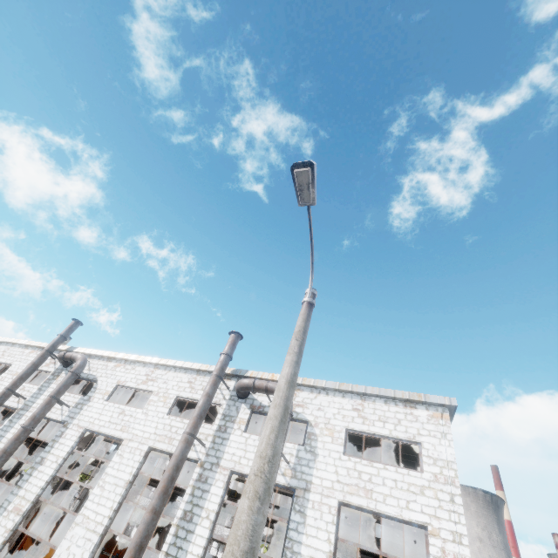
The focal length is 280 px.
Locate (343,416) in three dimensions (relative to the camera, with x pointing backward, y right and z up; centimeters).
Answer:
(-1228, 282, -604)

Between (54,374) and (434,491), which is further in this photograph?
(54,374)

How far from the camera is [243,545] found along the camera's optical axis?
312 centimetres

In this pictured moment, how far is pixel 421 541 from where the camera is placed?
57.9ft

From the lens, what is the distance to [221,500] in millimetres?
11133

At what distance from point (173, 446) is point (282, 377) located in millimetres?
11676

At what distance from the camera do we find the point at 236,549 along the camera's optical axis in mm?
3100

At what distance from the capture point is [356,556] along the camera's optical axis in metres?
21.8

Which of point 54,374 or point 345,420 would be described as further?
point 54,374

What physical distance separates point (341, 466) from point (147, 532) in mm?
7330

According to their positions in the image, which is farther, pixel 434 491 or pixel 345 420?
pixel 345 420

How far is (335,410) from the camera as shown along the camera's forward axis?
1255 cm

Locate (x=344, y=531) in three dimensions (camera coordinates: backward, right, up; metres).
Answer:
(-23.02, 5.43, -20.82)

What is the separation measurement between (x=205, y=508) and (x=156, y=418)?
17.0 feet

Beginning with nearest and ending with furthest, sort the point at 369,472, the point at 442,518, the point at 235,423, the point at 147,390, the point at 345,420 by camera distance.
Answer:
the point at 442,518 → the point at 369,472 → the point at 345,420 → the point at 235,423 → the point at 147,390

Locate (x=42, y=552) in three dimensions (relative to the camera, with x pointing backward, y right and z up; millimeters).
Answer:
(-15734, -13350, -15415)

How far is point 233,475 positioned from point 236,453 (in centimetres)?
118

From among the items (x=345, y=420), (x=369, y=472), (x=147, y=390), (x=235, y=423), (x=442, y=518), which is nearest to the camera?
(x=442, y=518)

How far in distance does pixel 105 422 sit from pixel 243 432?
26.1 feet

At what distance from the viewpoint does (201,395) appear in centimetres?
1340

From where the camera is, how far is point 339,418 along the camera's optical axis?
12258mm

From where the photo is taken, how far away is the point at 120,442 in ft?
48.9

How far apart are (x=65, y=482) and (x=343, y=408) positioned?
122ft
